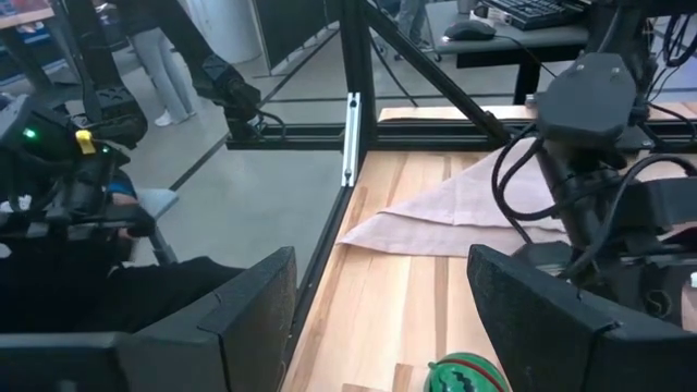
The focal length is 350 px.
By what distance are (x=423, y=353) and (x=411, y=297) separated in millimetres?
62

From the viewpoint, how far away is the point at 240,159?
246.6cm

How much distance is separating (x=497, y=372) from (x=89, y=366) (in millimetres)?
278

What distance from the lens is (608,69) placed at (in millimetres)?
260

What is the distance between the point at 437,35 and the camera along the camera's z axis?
918mm

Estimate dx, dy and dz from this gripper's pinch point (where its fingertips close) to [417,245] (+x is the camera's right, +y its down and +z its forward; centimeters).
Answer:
(7.2, 4.0, 31.8)

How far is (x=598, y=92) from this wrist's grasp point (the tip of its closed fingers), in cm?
24.6

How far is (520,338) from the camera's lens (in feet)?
0.261

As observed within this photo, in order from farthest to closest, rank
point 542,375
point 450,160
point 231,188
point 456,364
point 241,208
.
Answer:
point 231,188 > point 241,208 > point 450,160 > point 456,364 > point 542,375

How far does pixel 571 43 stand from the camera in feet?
2.611

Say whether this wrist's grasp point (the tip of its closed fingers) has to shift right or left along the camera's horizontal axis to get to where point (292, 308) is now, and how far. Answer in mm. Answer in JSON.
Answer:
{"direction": "left", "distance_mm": 26}

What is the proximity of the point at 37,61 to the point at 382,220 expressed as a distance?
3.734m

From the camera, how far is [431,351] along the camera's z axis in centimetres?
32.3

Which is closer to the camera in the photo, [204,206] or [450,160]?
[450,160]

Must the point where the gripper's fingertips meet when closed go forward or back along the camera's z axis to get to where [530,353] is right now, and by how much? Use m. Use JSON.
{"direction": "back", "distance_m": 0.033}

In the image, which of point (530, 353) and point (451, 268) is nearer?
point (530, 353)

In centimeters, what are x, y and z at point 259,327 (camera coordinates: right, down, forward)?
(-1.9, 2.7, 7.4)

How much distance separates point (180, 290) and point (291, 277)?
0.715 m

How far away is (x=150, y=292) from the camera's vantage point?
711mm

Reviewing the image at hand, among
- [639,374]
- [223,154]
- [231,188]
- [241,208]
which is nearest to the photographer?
[639,374]

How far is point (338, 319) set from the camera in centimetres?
36.3

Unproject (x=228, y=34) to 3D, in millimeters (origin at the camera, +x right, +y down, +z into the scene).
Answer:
(-1217, -1638, 3527)

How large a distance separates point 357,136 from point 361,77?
90 millimetres

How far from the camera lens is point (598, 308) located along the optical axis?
6.5 centimetres

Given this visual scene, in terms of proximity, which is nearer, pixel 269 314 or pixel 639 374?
pixel 639 374

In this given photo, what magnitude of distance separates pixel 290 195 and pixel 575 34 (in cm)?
156.4

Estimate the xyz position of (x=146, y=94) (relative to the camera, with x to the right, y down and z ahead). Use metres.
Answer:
(-2.053, -1.043, 3.546)
